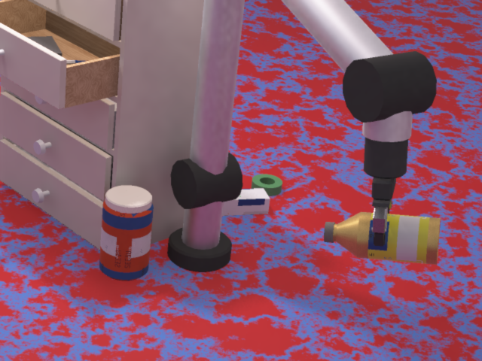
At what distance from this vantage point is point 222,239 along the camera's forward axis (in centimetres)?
217.7

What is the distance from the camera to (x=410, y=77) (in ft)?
5.304

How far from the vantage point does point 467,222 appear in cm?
241.7

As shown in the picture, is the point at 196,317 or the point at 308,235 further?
the point at 308,235

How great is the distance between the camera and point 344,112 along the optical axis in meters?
2.867

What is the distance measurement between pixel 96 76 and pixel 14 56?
0.148m

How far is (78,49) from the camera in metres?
2.189

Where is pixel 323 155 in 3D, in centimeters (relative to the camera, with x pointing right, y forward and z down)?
(18.2, 263.5, -5.6)

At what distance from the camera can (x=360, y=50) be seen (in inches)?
65.12

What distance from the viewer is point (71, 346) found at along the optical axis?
188.9 cm

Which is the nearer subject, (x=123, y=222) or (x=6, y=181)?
(x=123, y=222)

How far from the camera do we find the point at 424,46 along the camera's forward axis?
3362 millimetres

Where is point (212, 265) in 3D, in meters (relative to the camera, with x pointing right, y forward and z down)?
(-0.050, 2.129, 0.151)

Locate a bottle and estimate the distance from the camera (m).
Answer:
(398,240), 1.689 m

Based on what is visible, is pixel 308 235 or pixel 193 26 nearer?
pixel 193 26

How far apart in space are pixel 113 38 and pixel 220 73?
186 mm

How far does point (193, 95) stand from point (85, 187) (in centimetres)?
25.4

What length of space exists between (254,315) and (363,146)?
78.5cm
